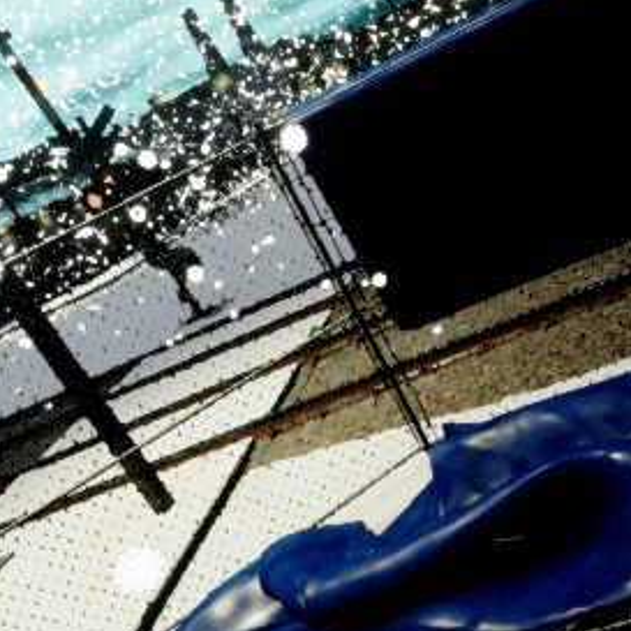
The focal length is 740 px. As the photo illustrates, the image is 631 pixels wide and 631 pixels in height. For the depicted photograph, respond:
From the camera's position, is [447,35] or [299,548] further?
[299,548]

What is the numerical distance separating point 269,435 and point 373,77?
4.73 meters

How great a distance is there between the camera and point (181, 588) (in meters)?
6.82

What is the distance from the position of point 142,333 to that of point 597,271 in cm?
1620

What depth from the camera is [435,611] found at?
4.36 metres

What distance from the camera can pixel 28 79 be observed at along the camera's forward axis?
56.6 ft

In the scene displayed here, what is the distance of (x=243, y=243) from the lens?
100ft

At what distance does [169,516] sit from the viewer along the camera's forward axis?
8079mm

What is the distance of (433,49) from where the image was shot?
525cm

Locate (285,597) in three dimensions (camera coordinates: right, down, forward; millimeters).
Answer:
(-195, 2041, 5320)

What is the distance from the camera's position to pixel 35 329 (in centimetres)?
772

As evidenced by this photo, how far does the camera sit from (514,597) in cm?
421

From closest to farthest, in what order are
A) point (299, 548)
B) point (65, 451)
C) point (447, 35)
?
point (447, 35)
point (299, 548)
point (65, 451)

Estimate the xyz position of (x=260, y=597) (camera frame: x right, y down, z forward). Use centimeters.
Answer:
(-40, 219, 574)

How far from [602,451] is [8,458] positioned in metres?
13.6

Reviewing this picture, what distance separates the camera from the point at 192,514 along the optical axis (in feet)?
25.7

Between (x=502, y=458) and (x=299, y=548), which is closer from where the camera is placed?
(x=502, y=458)

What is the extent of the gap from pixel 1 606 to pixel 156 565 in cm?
650

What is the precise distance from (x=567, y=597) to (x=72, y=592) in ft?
17.6

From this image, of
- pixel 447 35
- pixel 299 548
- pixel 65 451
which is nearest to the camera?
pixel 447 35

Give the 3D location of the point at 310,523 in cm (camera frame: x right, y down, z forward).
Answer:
(-2, 189, 665)

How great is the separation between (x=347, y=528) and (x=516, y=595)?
2.05m

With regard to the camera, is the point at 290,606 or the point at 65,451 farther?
the point at 65,451
